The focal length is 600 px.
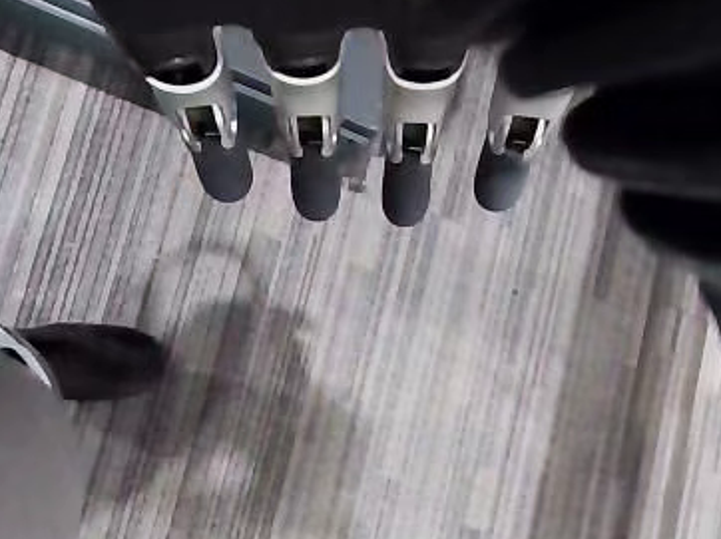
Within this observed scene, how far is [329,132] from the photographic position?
156 millimetres

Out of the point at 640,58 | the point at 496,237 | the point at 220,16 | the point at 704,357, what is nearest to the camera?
the point at 640,58

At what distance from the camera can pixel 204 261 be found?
60.4 centimetres

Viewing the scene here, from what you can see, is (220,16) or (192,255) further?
(192,255)

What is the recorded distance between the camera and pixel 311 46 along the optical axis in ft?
0.40

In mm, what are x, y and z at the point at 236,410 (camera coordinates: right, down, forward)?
(-123, 140, 589)

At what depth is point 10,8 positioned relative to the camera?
0.49 m

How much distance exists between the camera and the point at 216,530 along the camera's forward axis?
0.56 meters

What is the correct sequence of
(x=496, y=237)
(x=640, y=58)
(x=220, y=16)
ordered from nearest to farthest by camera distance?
(x=640, y=58) < (x=220, y=16) < (x=496, y=237)

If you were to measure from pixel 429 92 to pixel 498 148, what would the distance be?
24 millimetres

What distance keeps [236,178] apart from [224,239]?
1.518 ft

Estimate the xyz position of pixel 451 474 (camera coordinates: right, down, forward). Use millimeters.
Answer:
(102, 229, 649)

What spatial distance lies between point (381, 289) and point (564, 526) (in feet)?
1.19

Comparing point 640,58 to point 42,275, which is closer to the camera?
point 640,58

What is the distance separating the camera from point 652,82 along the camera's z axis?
0.07 metres

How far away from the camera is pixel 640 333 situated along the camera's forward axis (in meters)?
0.76

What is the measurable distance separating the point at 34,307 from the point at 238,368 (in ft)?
0.60

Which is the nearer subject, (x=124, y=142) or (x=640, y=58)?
(x=640, y=58)

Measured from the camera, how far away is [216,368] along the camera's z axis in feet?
1.94

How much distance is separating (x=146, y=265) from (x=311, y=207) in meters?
0.45

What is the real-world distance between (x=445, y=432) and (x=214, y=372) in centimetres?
25.9

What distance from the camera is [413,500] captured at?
630mm

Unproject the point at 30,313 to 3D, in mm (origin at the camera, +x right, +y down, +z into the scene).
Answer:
(-290, 41, 547)
